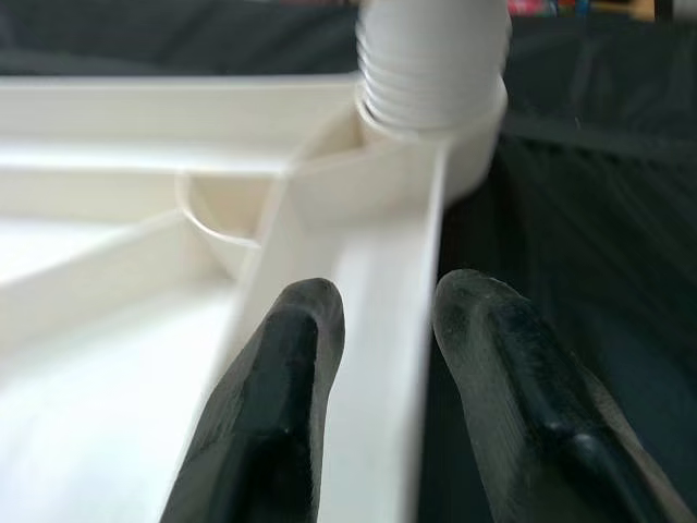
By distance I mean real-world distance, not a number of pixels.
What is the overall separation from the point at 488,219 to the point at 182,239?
145 millimetres

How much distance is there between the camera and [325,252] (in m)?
0.195

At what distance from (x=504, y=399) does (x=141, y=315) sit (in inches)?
7.22

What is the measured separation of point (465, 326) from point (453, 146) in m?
0.137

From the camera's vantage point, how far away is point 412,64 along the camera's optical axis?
0.183 m

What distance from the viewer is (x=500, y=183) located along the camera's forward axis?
9.18 inches

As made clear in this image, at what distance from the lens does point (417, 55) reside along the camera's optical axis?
0.591 ft

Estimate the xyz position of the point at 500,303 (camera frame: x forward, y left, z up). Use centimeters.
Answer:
(7.6, -2.5, -0.7)

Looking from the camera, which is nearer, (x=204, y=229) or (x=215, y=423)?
(x=215, y=423)

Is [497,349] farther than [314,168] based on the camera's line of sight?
No

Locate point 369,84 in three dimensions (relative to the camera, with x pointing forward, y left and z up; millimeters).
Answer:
(204, -7, 81)

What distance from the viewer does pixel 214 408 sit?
0.062 m

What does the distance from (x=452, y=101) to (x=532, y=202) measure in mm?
71

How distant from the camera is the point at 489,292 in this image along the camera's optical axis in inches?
3.16

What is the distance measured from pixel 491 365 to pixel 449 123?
5.87 inches

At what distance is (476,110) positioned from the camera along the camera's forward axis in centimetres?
19.1

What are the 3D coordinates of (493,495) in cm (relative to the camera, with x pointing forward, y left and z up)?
(6.6, -2.1, -3.5)

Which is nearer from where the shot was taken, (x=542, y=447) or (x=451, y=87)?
(x=542, y=447)

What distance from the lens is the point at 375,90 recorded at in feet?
0.666

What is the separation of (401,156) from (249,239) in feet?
0.263

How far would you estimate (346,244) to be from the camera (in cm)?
19.7
